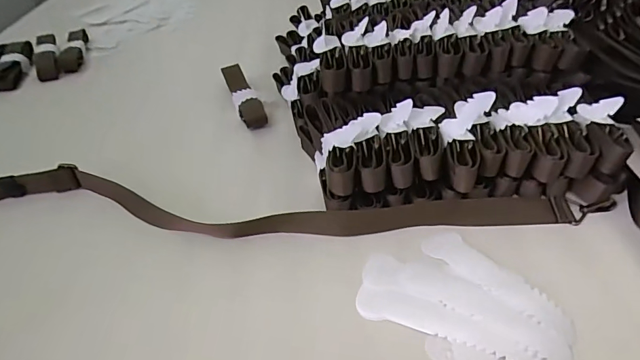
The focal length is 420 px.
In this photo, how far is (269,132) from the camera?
70.2 centimetres

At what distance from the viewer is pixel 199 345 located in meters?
0.425

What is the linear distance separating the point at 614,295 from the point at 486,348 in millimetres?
171

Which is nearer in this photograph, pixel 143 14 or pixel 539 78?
pixel 539 78

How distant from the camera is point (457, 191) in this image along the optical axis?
0.516m

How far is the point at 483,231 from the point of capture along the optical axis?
1.655 ft

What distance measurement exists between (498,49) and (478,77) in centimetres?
4.8

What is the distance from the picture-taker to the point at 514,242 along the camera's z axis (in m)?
0.496

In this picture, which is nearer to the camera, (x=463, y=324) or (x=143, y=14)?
(x=463, y=324)

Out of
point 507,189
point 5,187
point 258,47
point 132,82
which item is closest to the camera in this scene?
point 507,189

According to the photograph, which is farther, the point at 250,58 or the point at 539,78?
the point at 250,58

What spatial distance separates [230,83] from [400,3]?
36.2cm

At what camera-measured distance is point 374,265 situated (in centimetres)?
47.8

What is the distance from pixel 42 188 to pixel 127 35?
0.614 m

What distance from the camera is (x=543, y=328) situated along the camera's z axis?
15.72 inches

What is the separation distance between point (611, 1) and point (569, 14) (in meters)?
0.106

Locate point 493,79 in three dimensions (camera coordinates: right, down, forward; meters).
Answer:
(0.274, -0.159, 0.652)

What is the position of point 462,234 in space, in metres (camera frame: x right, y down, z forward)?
(0.173, 0.065, 0.503)

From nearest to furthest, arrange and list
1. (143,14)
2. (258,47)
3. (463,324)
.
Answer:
(463,324), (258,47), (143,14)

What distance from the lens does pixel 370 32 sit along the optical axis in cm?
68.6

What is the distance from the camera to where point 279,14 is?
1.171 meters

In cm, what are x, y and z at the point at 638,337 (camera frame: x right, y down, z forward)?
(31.1, 15.3, 40.2)

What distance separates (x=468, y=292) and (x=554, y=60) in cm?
41.4
